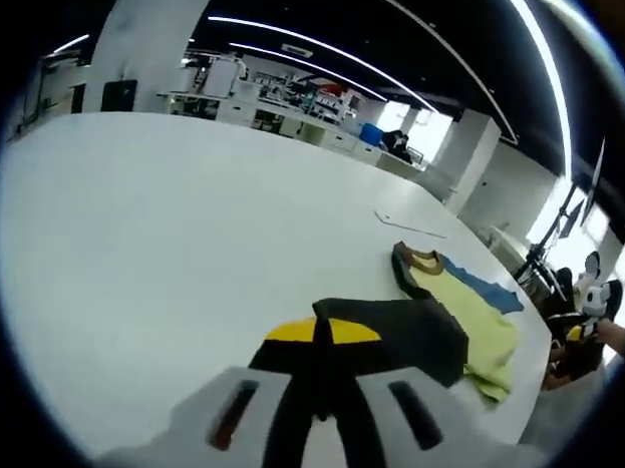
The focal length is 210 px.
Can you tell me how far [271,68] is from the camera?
4.943 metres

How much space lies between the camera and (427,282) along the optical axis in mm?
326

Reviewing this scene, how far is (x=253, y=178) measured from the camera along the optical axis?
0.412 m

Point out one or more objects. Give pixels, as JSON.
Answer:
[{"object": "dark grey sleeve", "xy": [402, 336]}]

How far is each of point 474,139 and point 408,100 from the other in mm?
3063

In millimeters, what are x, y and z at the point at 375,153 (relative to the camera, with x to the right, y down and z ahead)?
(776, -993, 2405)

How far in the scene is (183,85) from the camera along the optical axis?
1444mm

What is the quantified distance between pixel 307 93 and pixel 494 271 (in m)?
6.098

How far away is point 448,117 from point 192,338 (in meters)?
6.172

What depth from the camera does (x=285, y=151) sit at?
66.3 cm

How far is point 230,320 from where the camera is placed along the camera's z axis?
0.169 metres

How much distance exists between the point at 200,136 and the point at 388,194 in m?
0.649

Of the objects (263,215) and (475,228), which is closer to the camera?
(263,215)

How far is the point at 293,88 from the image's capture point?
5026mm

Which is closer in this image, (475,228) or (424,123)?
(475,228)

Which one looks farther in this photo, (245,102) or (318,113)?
(318,113)

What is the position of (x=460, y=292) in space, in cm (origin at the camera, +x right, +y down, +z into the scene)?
(29.8, 11.9, 33.9)

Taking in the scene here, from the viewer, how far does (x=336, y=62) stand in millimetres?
4694
